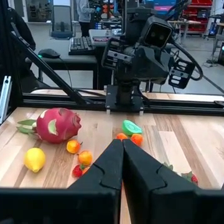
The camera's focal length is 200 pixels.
1. What is the depth value of the spot at pixel (x=41, y=23)? In mm, please. Tell me briefly.
It's roughly 5339 mm from the lens.
2. is the camera less than 400 mm away from the spot at pixel (x=105, y=92)
Return a boolean.
False
3. Is the spot at pixel (x=129, y=173) less than 30 mm from the camera? Return a boolean.
False
4. What is the distance between the camera and the spot at pixel (x=104, y=141)? In mm, please. Tell me briefly.
Estimated at 526 mm.
5. If I drew a straight line from the spot at pixel (x=104, y=77) to the spot at pixel (x=22, y=96), how long would it be? In mm, please. Tell me briefly.
It's about 500 mm.
6. Estimate the distance from the camera to the spot at pixel (x=198, y=118). In mm, please. Tell me briefly.
667 mm or so.
7. Roughly how far is the spot at pixel (x=104, y=141) from the spot at pixel (x=41, y=23) in the actual scene? In mm, please. Tell me briefly.
Somewhere around 5708 mm.
8. How far does the camera sit from the spot at pixel (x=104, y=77)? In mm, please. Tell me briefly.
Roughly 1075 mm from the viewpoint.
